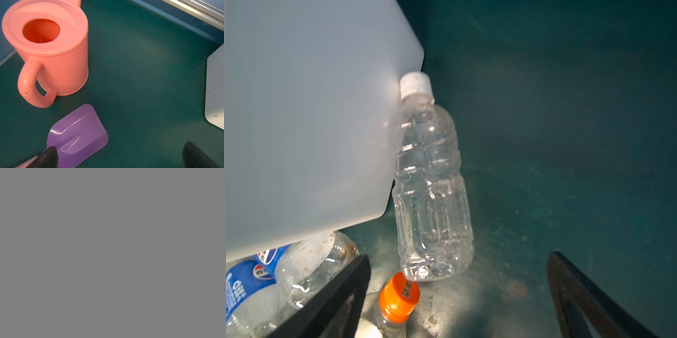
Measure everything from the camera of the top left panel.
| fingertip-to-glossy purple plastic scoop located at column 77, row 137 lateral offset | 6.1 cm to the left |
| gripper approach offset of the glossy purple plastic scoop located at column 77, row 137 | 7.3 cm |
